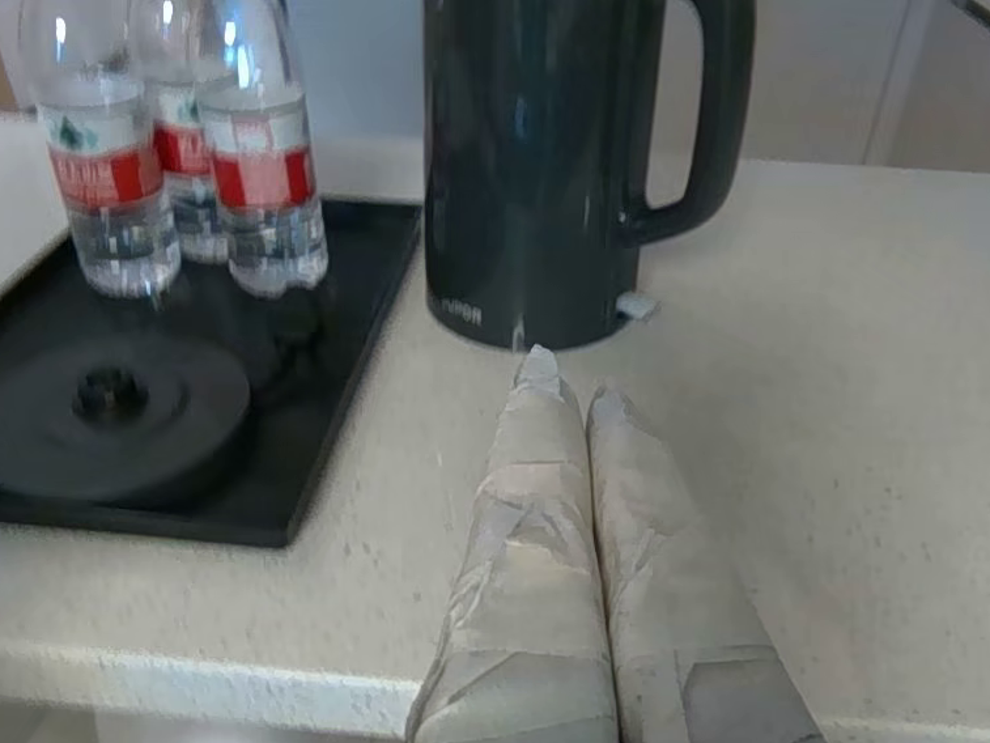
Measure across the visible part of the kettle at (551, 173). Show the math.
True size ≈ 17.2 cm
Edge pixels: (425, 173), (734, 173)
Apparent size = 734 - 425 = 309 px
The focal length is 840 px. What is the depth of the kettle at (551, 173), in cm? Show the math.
Depth = focal length * true size / apparent size = 840 * 17.2 / 309 = 46.8 cm
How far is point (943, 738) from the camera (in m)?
0.32
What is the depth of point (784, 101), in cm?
188.7
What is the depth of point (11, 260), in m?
0.58
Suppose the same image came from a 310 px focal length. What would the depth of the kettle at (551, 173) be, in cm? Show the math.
Depth = focal length * true size / apparent size = 310 * 17.2 / 309 = 17.3 cm
